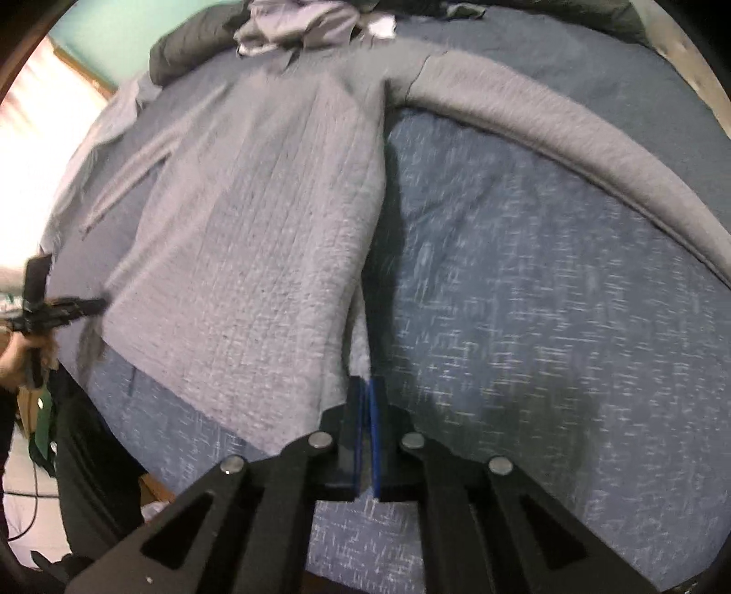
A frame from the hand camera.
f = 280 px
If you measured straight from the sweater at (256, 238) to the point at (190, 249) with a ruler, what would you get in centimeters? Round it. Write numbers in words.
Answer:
ten centimetres
